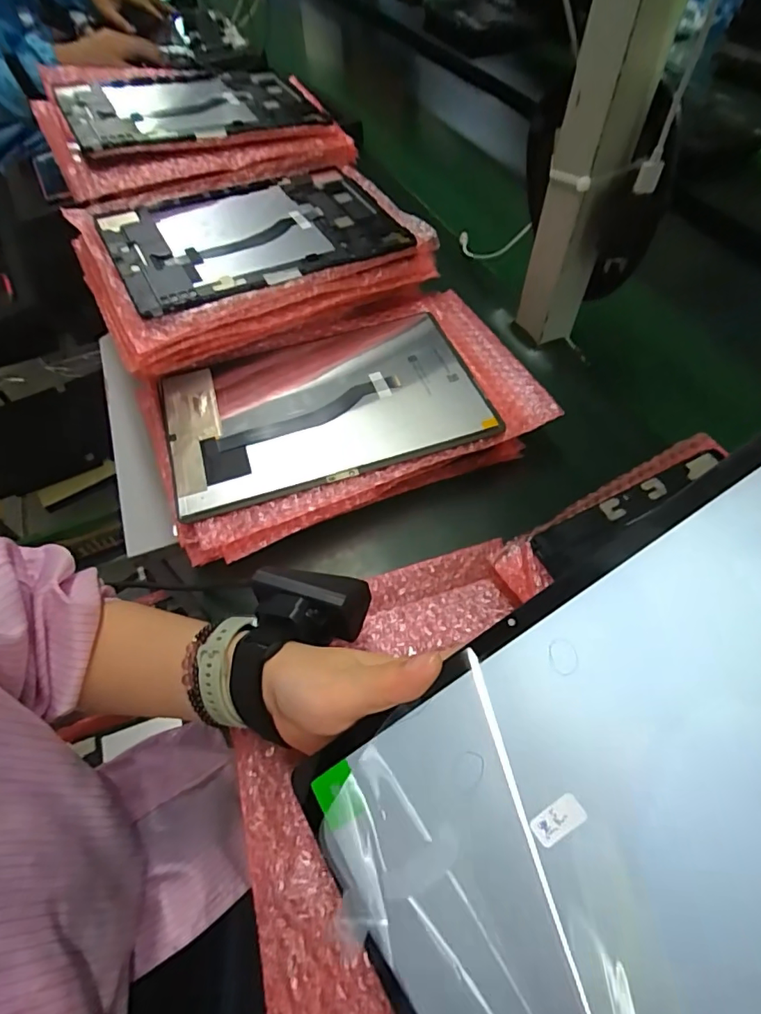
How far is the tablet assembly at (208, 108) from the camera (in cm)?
53.8
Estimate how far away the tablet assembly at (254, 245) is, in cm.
46.8
